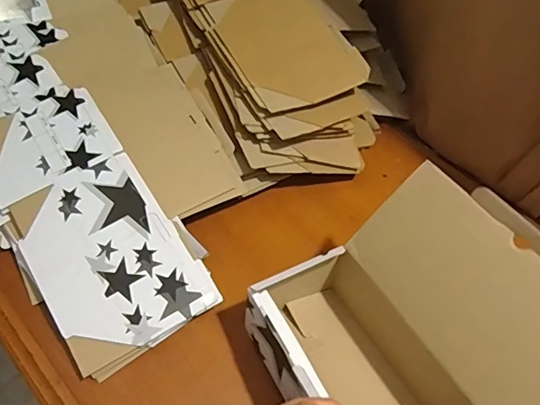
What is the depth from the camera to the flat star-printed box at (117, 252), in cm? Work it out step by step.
Edges: (59, 180), (163, 340)
True size across the view ~ 27.3 cm
Size in pixels = sqrt((163 - 59)**2 + (340 - 180)**2) = 191 px
Focal length ~ 460 px
Distance = focal length * true size / size in pixels = 460 * 27.3 / 191 = 65.7 cm
